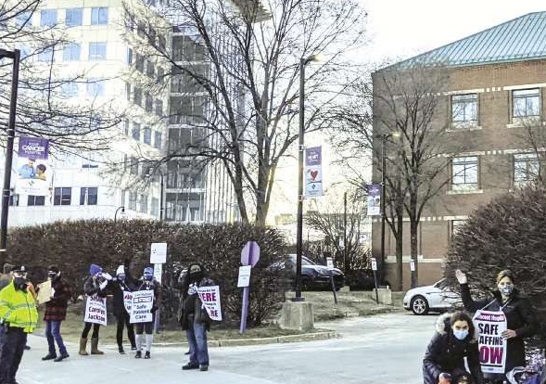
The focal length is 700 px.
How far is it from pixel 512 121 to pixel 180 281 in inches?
1263

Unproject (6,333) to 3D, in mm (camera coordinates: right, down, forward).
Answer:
(-4025, 2152, 11067)

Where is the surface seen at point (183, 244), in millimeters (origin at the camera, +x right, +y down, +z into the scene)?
(-2475, 1455, 19767)

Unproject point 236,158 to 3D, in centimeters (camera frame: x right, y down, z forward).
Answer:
(-141, -133, 2799)

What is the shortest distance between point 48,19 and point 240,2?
49194 mm

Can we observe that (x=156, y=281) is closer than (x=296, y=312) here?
Yes

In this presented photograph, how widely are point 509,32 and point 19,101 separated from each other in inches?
1363

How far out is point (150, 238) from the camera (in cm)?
2098

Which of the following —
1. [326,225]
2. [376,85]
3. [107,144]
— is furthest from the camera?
[326,225]

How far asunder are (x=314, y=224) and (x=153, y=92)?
105 ft

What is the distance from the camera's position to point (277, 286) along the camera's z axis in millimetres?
19949

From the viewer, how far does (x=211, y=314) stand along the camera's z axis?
42.7ft

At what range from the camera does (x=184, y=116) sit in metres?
28.8

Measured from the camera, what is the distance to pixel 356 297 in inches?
1370

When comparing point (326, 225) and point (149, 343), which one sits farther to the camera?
point (326, 225)

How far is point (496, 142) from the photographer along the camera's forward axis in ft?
134

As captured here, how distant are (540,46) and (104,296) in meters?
35.1

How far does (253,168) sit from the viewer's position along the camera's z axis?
30251 millimetres

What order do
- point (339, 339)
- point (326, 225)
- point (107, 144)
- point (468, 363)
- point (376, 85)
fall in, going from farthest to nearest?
point (326, 225), point (376, 85), point (107, 144), point (339, 339), point (468, 363)

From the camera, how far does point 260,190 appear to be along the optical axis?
91.9 feet

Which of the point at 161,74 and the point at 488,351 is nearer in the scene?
the point at 488,351

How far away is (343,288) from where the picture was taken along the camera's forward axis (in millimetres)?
38867

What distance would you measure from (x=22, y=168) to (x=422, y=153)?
23.4 metres
